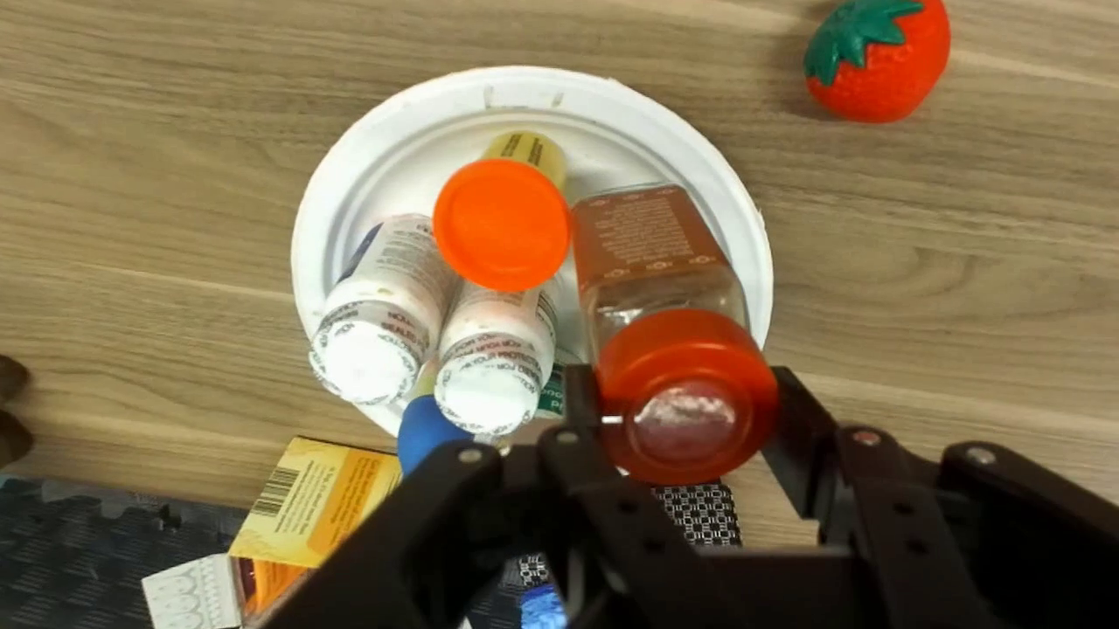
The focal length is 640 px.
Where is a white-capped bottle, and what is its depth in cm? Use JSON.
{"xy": [374, 342], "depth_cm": 22.5}
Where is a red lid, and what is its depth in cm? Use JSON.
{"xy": [685, 376], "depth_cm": 14.2}
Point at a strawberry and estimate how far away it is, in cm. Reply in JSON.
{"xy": [876, 58], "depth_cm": 20.7}
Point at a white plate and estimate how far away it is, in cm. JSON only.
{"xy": [631, 145], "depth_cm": 25.5}
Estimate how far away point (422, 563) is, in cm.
9.2
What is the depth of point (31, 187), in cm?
29.8
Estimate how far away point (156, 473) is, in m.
0.400
